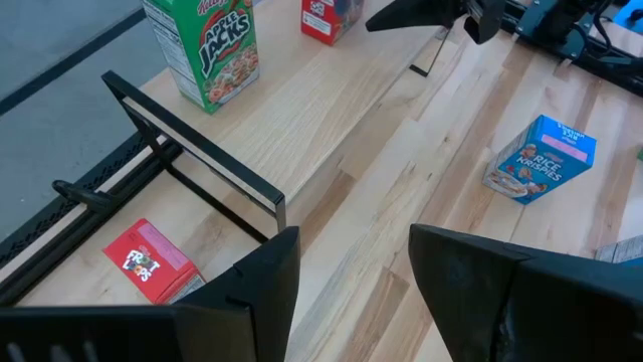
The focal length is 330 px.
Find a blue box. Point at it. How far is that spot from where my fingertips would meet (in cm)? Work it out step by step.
Where the fingertips would meet: at (354, 241), depth ~ 11.0 cm
Blue box: at (548, 155), depth ~ 39.4 cm
Forward = object depth - fingertip depth = 39.4 - 11.0 = 28.4 cm
Right of the fingertips ~ 26.3 cm
Down from the fingertips ~ -5.5 cm
Distance = sqrt(forward**2 + right**2 + down**2) = sqrt(28.4**2 + 26.3**2 + (-5.5)**2) = 39.1 cm
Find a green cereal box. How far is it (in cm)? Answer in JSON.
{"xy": [204, 28], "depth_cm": 24.5}
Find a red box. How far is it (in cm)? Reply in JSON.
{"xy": [159, 269], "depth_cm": 27.3}
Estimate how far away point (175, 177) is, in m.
0.442
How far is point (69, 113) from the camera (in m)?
1.416
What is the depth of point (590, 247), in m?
0.465
